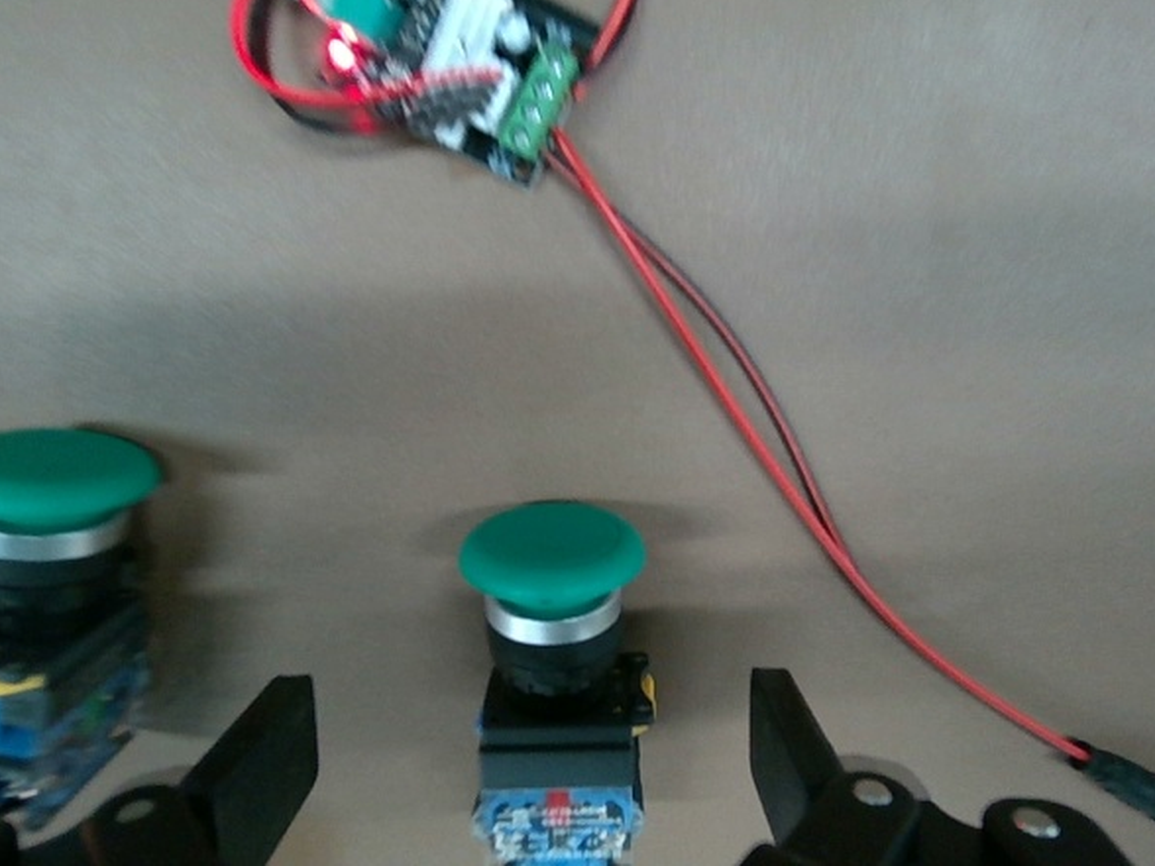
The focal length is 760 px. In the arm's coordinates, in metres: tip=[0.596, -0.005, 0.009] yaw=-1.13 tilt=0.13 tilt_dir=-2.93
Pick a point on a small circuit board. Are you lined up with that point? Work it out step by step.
Small circuit board: pixel (440, 54)
Spot straight below the gripper: (535, 690)
Gap right in the image ≈ -0.015 m
Gap up in the image ≈ 0.131 m
Image right, in the arm's axes = (cos(yaw), sin(yaw)) = (cos(-1.13), sin(-1.13)) = (0.427, -0.904)
Image up, in the arm's axes = (-sin(yaw), cos(yaw)) = (0.904, 0.427)
Move = gap right × image right + gap up × image up = -0.015 × (0.427, -0.904) + 0.131 × (0.904, 0.427) = (0.112, 0.069) m
Target = tip + move = (0.596, -0.005) + (0.112, 0.069) = (0.708, 0.064) m
Length of the move = √(0.112² + 0.069²) = 0.132 m
Lined up (within 0.02 m)? 0.132 ≥ 0.02, so no
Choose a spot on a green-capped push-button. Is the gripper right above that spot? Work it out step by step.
Green-capped push-button: pixel (552, 678)
Spot straight below the gripper: (535, 690)
Gap right in the image ≈ 0.004 m
Gap up in the image ≈ 0.007 m
Image right, in the arm's axes = (cos(yaw), sin(yaw)) = (cos(-1.13), sin(-1.13)) = (0.427, -0.904)
Image up, in the arm's axes = (-sin(yaw), cos(yaw)) = (0.904, 0.427)
Move = gap right × image right + gap up × image up = 0.004 × (0.427, -0.904) + 0.007 × (0.904, 0.427) = (0.008, -0.001) m
Target = tip + move = (0.596, -0.005) + (0.008, -0.001) = (0.604, -0.006) m
Length of the move = √(0.008² + (-0.001)²) = 0.008 m
Lined up (within 0.02 m)? 0.008 < 0.02, so yes
